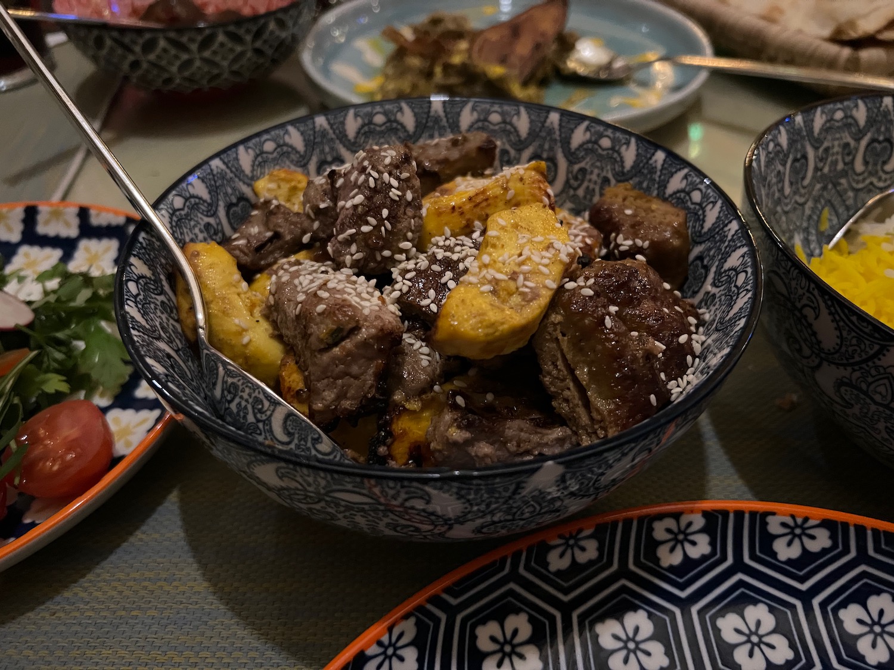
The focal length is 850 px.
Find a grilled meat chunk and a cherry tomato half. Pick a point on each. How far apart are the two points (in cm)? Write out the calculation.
Grilled meat chunk: pixel (615, 348), depth ~ 19.4 cm
Cherry tomato half: pixel (64, 449), depth ~ 21.8 cm
Gap across the image ~ 13.9 cm
Depth gap = 21.8 - 19.4 = 2.4 cm
Straight-line distance = sqrt(gap across the image**2 + depth gap**2) = sqrt(13.9**2 + 2.4**2) = 14.1 cm
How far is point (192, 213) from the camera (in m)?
0.235
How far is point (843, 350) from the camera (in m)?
0.195
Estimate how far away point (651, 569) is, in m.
0.195
